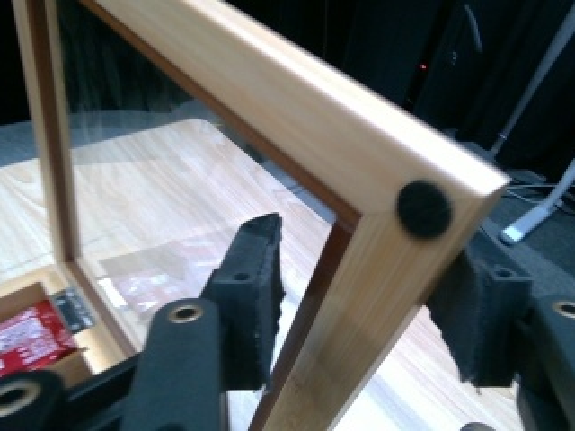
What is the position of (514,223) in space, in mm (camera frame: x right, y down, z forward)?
(943, 34, 1543)

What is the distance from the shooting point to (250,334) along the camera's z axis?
2.90 inches

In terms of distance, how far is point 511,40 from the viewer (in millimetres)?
1648

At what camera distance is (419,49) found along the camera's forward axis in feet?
4.399

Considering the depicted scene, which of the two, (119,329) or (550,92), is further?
(550,92)

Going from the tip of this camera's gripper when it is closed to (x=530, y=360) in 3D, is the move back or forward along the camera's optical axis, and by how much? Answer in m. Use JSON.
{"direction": "back", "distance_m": 0.047}

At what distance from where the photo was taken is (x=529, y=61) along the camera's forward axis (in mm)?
1656

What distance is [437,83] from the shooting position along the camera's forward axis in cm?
147.8

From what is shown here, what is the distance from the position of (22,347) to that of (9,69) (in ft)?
4.323

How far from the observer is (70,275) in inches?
11.45

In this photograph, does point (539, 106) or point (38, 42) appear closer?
point (38, 42)

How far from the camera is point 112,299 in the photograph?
10.44 inches

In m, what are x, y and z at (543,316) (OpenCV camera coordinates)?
(0.043, 0.017, 0.062)

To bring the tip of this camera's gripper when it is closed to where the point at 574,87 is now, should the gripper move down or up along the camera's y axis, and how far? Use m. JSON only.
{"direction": "up", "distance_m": 0.558}

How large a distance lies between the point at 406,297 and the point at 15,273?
0.405 m

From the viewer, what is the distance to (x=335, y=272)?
85mm

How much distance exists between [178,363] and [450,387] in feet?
1.203

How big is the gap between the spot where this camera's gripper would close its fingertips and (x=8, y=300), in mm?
277

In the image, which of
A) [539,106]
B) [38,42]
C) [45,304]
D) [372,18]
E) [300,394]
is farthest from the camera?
[539,106]

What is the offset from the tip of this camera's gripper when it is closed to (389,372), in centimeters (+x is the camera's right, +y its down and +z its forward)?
(7.7, 14.0, 24.4)

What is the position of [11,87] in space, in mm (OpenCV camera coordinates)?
(-880, -412, 1320)

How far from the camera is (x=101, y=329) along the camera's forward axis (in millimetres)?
268

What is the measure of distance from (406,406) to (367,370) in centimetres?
29.4

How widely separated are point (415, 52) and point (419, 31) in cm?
7.4

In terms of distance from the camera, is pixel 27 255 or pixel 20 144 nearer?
pixel 27 255

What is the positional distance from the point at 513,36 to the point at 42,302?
1.973 metres

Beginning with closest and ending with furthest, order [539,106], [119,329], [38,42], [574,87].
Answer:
1. [38,42]
2. [119,329]
3. [574,87]
4. [539,106]
